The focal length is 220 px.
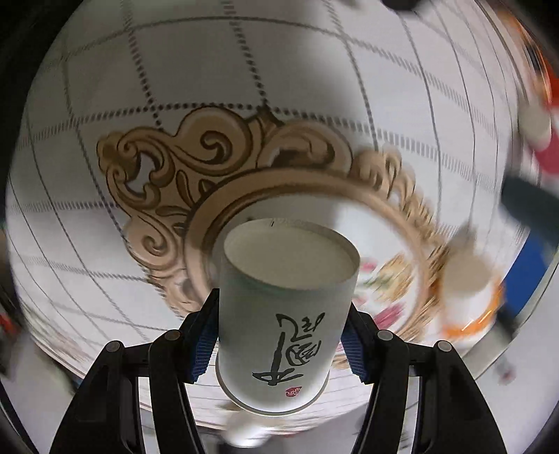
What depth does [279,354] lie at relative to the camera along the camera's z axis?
76mm

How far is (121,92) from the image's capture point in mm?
84

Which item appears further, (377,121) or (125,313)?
(125,313)

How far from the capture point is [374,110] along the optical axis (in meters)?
0.115

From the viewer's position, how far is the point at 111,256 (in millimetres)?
138

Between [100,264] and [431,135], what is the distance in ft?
0.979

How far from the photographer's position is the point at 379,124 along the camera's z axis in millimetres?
119

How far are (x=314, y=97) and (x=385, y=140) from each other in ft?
0.191

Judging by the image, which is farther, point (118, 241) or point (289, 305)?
point (118, 241)

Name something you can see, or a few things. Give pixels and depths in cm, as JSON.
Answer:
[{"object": "white cup", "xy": [285, 314], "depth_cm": 7.0}]

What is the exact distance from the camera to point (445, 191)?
0.149m

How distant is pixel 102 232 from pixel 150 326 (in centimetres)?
11.0

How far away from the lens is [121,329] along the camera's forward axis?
178 millimetres

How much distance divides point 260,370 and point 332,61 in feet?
0.566

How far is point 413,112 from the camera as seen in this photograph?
11.5 centimetres

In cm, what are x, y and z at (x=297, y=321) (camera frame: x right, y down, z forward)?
(0.7, 3.0, 7.1)

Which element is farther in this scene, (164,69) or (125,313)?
(125,313)

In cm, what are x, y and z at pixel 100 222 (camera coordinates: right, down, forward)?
(-13.8, -1.0, 12.3)
